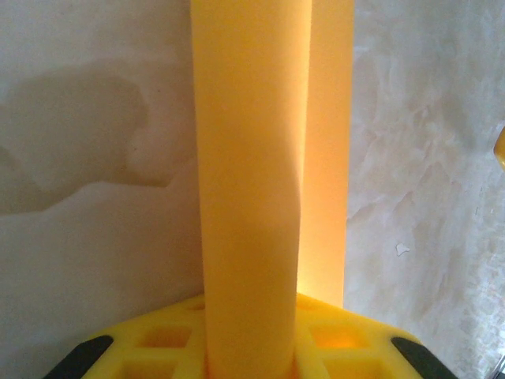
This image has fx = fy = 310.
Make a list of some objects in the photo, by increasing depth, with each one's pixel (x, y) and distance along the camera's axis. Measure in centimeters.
1. yellow object: [321, 257], 11.7 cm
2. yellow object: [499, 146], 14.9 cm

